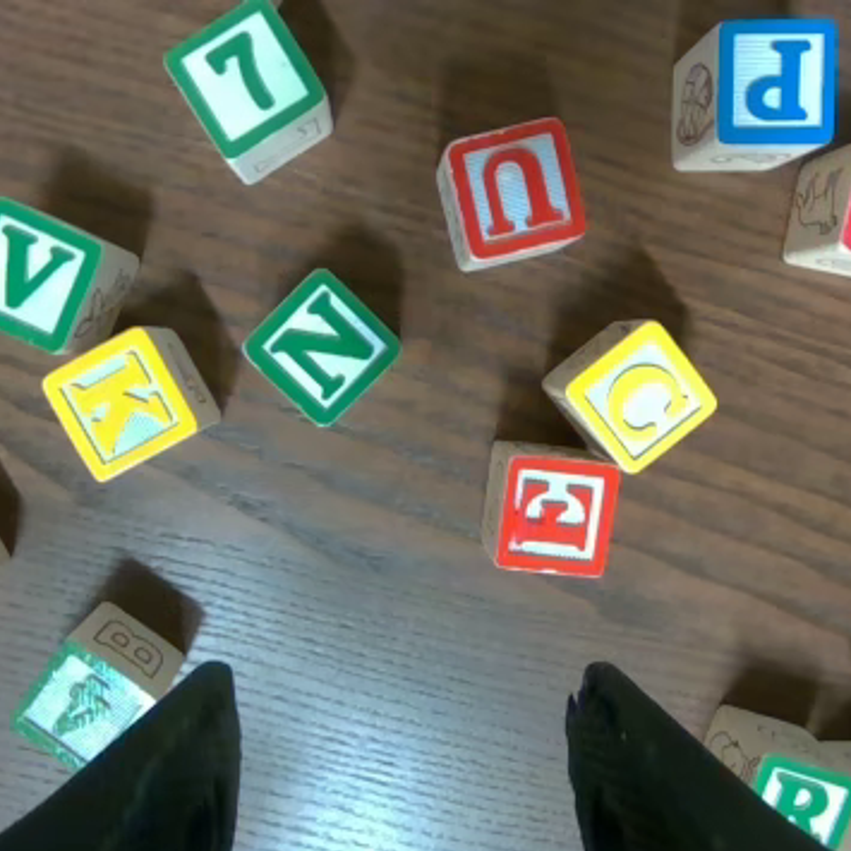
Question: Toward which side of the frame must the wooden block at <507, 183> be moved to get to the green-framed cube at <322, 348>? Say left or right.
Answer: Left

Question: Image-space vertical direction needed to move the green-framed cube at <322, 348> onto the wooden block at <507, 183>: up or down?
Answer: Up

